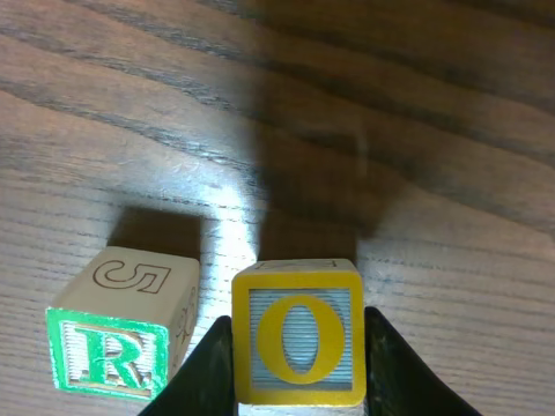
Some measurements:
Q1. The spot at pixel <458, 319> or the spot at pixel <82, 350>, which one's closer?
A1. The spot at pixel <82, 350>.

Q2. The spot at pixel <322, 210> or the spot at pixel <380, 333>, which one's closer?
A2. The spot at pixel <380, 333>.

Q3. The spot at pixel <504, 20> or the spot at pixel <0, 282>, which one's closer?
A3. The spot at pixel <504, 20>.

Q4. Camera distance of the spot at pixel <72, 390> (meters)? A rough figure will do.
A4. About 0.10 meters.

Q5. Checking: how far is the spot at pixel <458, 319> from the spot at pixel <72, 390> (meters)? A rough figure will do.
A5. About 0.12 meters.

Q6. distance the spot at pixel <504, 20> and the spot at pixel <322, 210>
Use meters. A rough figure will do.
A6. About 0.06 meters.

